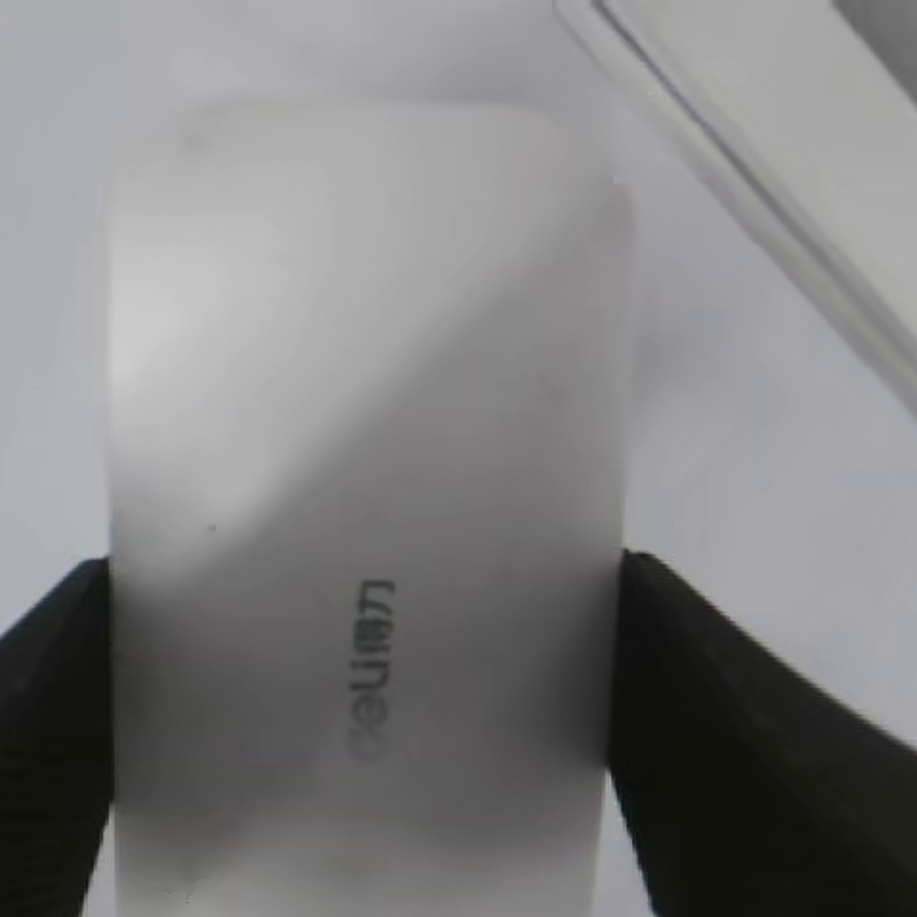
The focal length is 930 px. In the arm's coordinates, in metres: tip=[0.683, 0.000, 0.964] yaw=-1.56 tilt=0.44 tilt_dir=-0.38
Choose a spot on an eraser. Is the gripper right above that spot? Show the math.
Eraser: at (363, 572)
Going straight down, the gripper lands at: (364, 620)
Offset right in the image ~ -0.004 m
Offset up in the image ~ 0.010 m
Image right, in the arm's axes = (cos(yaw), sin(yaw)) = (cos(-1.56), sin(-1.56)) = (0.011, -1.000)
Image up, in the arm's axes = (-sin(yaw), cos(yaw)) = (1.000, 0.011)
Move = offset right * image right + offset up * image up = -0.004 * (0.011, -1.000) + 0.010 * (1.000, 0.011) = (0.010, 0.004) m
Goal = tip + move = (0.683, 0.000) + (0.010, 0.004) = (0.693, 0.004) m
Length of the move = sqrt(0.010**2 + 0.004**2) = 0.011 m
Lined up (within 0.02 m)? 0.011 < 0.02, so yes
